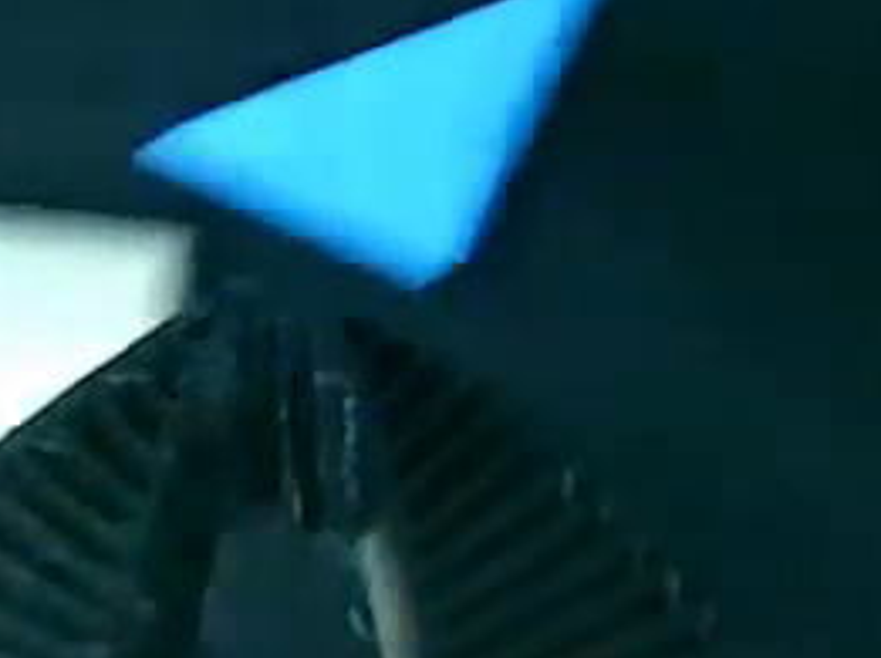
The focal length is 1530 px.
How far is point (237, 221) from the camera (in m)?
0.17
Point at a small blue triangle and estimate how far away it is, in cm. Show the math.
Position in the image: (379, 126)
Opposite edges: (368, 52), (451, 273)
Apparent size = √((451 - 368)² + (273 - 52)²) = 236 px
True size ≈ 2.6 cm
Depth = focal length · true size / apparent size = 1530 · 2.6 / 236 = 16.9 cm
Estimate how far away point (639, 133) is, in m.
0.17
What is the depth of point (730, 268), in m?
0.17
